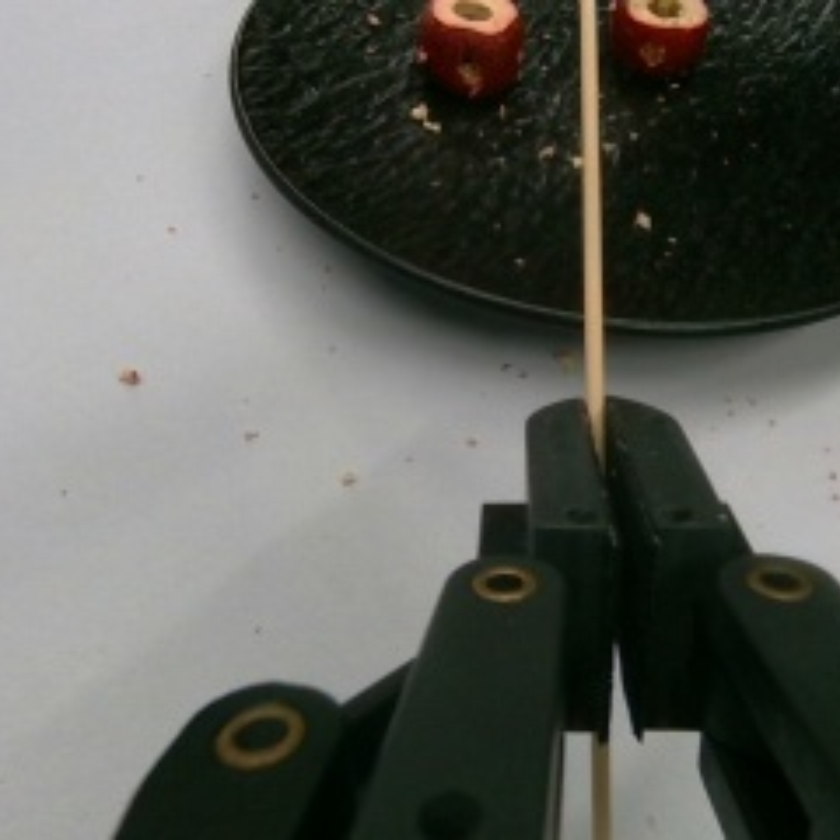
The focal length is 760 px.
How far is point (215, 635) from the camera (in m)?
0.136
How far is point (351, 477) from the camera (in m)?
0.157
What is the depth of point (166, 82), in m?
0.230
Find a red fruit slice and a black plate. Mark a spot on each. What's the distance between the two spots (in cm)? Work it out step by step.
Red fruit slice: at (470, 43), depth ≈ 20.4 cm
Black plate: at (799, 166), depth ≈ 20.8 cm
Difference in the image plane ≈ 9.6 cm
Depth difference = 20.8 − 20.4 = 0.4 cm
Straight-line distance = √(difference in the image plane² + depth difference²) = √(9.6² + 0.4²) = 9.6 cm
